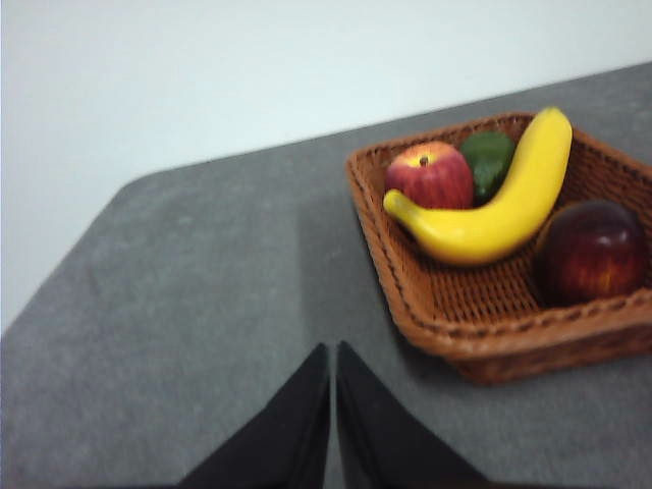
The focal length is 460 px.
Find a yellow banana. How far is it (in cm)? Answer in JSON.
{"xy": [474, 236], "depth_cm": 31.0}
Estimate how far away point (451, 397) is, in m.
0.258
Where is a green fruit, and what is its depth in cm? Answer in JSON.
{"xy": [487, 150], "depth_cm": 38.6}
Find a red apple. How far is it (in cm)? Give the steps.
Pixel: (431, 172)
Opposite edges: (385, 175), (472, 175)
Apparent span = 472 - 385 = 87 px
Actual span ≈ 6.6 cm
Distance = focal length * actual span / apparent span = 460 * 6.6 / 87 = 34.9 cm
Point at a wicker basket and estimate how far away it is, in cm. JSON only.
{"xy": [503, 341], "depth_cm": 20.7}
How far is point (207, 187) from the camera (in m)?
0.622
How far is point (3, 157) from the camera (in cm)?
67.3
